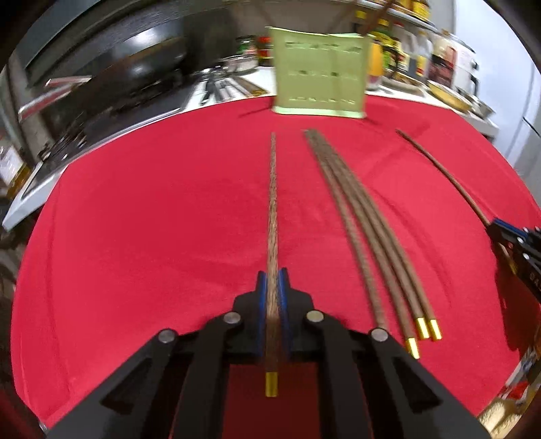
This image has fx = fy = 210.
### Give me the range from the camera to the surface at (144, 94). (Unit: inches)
15.5 in

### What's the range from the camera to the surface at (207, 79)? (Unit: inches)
19.2 in

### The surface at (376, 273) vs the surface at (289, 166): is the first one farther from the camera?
No

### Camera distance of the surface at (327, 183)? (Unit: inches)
7.1 in

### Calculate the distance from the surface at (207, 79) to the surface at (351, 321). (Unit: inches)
26.3 in

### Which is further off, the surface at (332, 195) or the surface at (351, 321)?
The surface at (332, 195)

